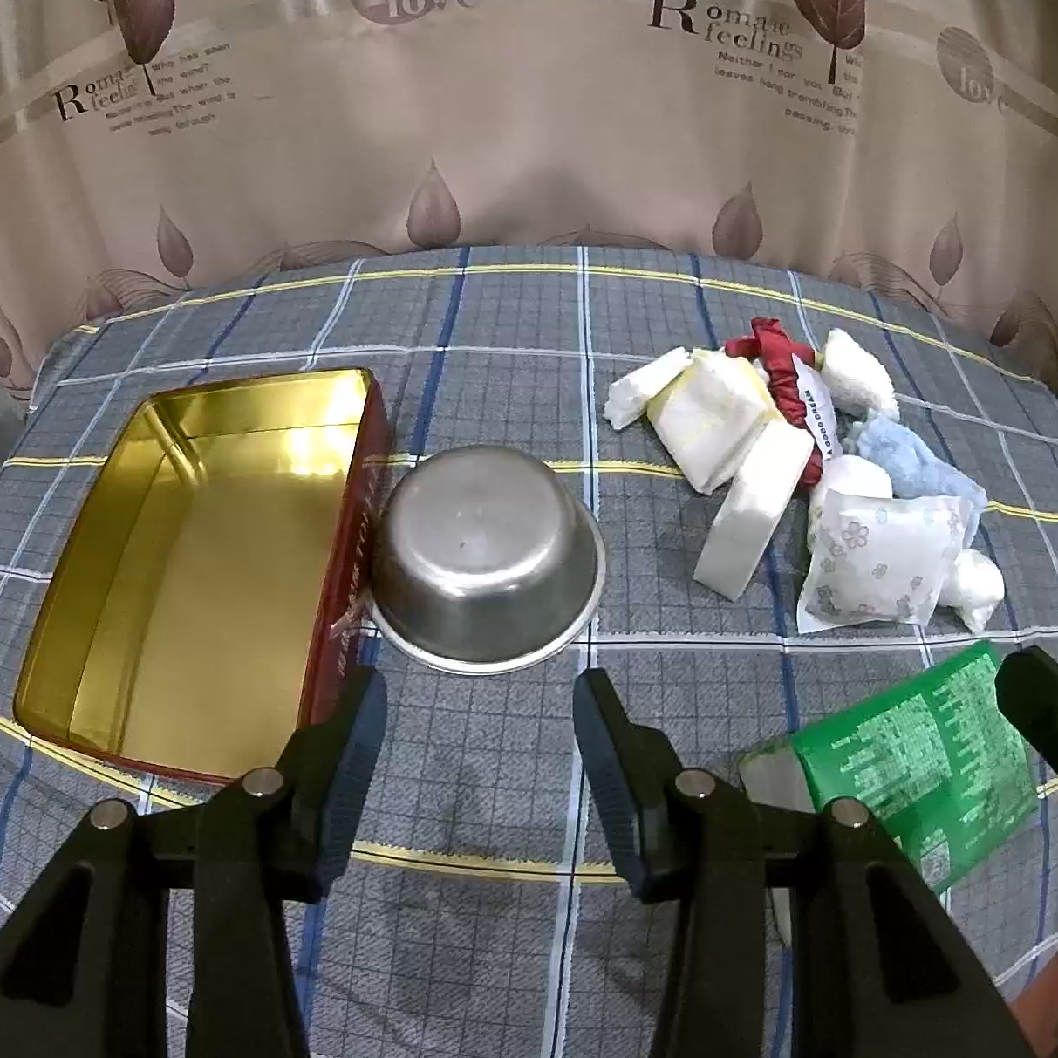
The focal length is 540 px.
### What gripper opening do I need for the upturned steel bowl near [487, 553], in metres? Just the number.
0.117

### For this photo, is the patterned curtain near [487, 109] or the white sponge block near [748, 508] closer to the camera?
white sponge block

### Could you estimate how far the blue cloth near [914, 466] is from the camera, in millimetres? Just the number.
252

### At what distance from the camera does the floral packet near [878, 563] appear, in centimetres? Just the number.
20.5

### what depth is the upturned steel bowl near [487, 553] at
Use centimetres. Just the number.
23.3

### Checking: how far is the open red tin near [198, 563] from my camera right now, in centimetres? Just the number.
28.6

